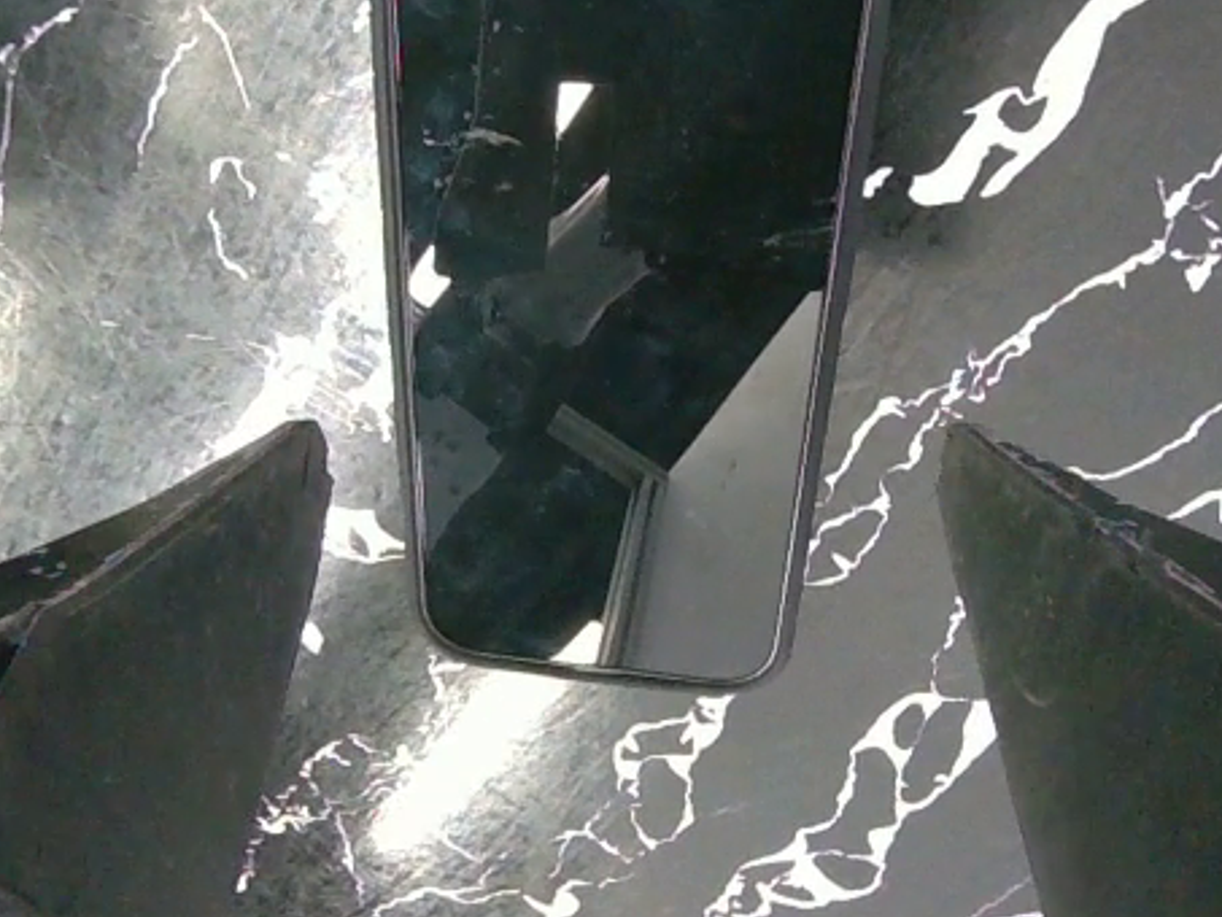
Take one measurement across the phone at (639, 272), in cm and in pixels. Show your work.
Physical span ≈ 7.6 cm
Edge pixels: (387, 250), (846, 291)
Span in pixels = √((846 - 387)² + (291 - 250)²) = 461 px
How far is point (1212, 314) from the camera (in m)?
0.18
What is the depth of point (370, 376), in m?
0.20
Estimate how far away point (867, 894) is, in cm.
25.2
